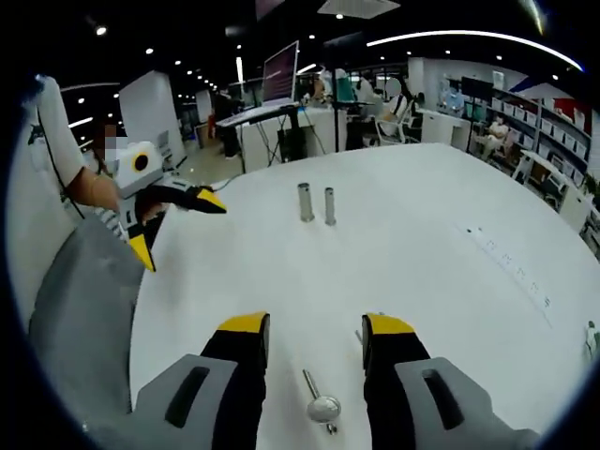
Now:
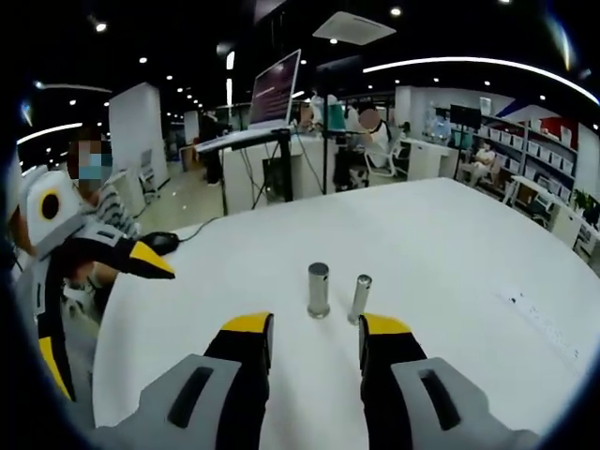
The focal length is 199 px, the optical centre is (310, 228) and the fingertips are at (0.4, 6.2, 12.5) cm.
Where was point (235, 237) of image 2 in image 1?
[256, 188]
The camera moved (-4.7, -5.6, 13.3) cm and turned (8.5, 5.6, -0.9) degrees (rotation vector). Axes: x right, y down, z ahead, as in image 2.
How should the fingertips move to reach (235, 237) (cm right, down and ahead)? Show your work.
In image 1: (256, 188)
Lens distortion: too large to triangulate
Estimated depth ~ 34.6 cm
Right of the camera ~ -13.7 cm
Down from the camera ~ 1.7 cm
From the fingertips = (right, down, depth) - fingertips = (-13.7, 1.7, 34.6) - (0.4, 6.2, 12.5) = (-14.1, -4.5, 22.1) cm
Would the fingertips close on that exact spot? no
